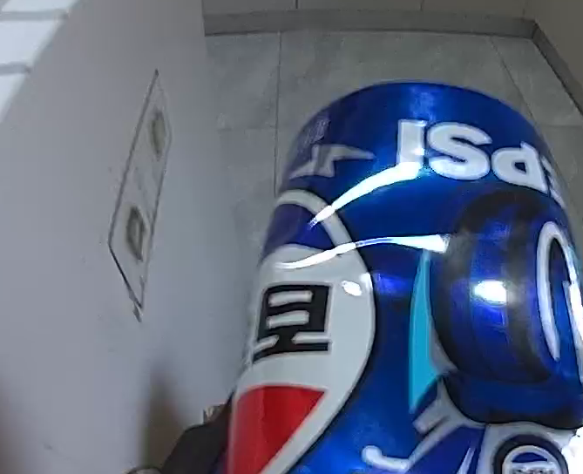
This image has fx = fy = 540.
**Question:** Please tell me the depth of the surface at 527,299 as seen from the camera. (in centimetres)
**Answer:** 7.6 cm

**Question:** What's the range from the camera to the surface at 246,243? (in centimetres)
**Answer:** 120.8 cm

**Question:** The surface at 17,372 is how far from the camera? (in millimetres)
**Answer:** 149 mm

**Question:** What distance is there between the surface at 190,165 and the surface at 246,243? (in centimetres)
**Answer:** 66.0 cm

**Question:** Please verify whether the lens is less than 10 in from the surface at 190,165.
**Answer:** no

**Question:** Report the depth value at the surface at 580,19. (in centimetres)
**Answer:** 136.6 cm

